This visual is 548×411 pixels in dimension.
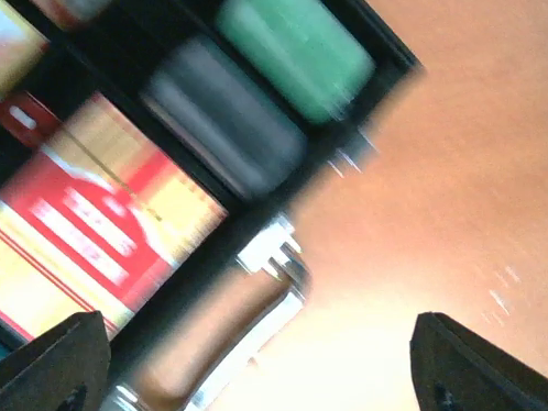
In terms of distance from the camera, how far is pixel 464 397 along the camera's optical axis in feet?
0.245

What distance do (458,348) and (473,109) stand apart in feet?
0.595

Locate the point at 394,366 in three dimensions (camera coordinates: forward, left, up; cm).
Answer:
(22.7, -6.2, -8.3)

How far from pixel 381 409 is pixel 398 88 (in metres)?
0.161

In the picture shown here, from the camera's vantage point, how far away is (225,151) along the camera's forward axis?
163 millimetres

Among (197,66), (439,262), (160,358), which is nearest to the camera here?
(197,66)

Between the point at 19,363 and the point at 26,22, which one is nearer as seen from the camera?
the point at 19,363

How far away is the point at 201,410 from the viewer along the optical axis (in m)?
0.205

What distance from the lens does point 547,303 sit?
243 mm

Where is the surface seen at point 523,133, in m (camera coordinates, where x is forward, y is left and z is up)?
(0.232, -0.133, 0.039)

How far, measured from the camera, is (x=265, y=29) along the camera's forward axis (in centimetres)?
16.0

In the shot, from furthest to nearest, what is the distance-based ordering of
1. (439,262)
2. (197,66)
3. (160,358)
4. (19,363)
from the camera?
(439,262)
(160,358)
(197,66)
(19,363)

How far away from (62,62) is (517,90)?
224mm

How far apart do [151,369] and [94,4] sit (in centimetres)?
16.0

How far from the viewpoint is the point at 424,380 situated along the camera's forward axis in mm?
91

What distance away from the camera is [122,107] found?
0.168 meters

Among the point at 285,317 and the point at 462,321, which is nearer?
the point at 285,317

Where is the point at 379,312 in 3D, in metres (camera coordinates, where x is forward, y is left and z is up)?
(0.223, -0.053, -0.054)

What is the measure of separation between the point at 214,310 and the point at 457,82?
16.7 cm

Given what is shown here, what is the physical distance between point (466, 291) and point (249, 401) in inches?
4.93

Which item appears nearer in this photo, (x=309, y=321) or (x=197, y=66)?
(x=197, y=66)

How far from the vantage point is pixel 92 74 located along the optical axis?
16.5 centimetres

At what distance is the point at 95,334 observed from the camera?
0.293 feet
